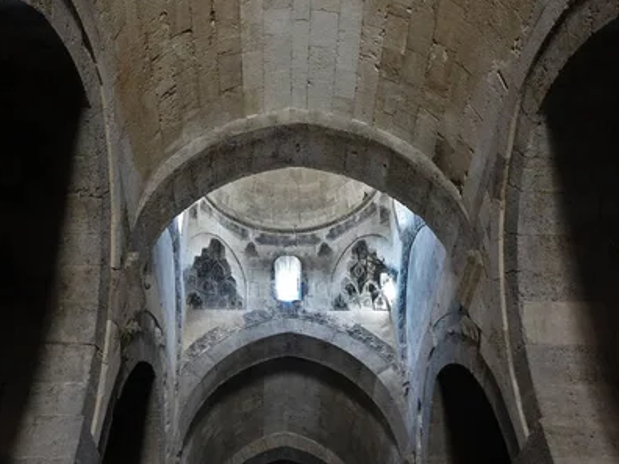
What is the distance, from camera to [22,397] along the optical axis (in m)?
4.03

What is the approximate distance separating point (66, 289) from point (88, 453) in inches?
37.9

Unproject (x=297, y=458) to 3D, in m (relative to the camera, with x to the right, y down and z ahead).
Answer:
(-0.20, 3.75, 11.95)

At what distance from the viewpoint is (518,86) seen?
14.2ft

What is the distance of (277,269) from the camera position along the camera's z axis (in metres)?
10.4

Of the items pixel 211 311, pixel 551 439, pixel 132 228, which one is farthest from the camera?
pixel 211 311

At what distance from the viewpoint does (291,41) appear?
502 centimetres

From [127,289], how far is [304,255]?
579 cm

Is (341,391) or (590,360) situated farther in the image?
(341,391)

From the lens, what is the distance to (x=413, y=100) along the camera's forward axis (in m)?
5.15

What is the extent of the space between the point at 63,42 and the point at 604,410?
3547mm

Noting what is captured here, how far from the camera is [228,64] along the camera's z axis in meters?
5.02

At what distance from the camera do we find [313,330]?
9.78m

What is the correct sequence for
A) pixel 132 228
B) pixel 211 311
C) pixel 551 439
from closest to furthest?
1. pixel 551 439
2. pixel 132 228
3. pixel 211 311

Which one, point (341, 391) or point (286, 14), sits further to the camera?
point (341, 391)

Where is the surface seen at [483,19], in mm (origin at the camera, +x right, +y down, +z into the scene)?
(1061, -1297, 4409)

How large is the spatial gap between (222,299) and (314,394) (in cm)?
210

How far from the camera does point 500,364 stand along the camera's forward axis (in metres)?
4.65

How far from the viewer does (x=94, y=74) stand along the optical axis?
154 inches

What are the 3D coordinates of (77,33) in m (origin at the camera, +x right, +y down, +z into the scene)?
(-1.19, -1.01, 3.62)

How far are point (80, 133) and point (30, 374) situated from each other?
1.42m

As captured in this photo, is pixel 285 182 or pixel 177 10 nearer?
pixel 177 10

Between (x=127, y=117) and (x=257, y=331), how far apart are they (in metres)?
5.55
